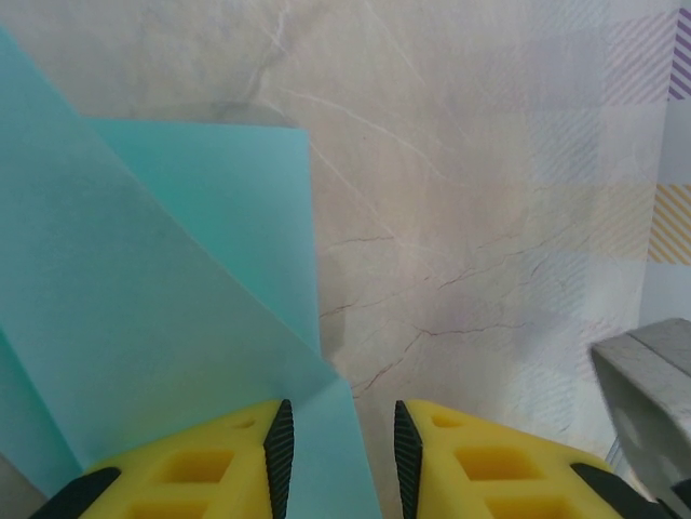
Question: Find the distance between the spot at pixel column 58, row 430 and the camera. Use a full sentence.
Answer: The depth of the spot at pixel column 58, row 430 is 6.5 cm.

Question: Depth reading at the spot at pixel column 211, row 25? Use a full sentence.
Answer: From the lens, the spot at pixel column 211, row 25 is about 7.4 cm away.

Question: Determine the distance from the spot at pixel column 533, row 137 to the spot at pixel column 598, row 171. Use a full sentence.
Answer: Going straight from the spot at pixel column 533, row 137 to the spot at pixel column 598, row 171 covers 11.0 cm.

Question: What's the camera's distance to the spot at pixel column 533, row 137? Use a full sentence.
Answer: The scene depth at the spot at pixel column 533, row 137 is 18.1 cm.

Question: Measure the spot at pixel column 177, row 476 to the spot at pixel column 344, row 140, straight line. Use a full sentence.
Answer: The distance separating the spot at pixel column 177, row 476 and the spot at pixel column 344, row 140 is roughly 7.7 cm.

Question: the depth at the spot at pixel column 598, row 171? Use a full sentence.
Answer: The depth of the spot at pixel column 598, row 171 is 26.0 cm.

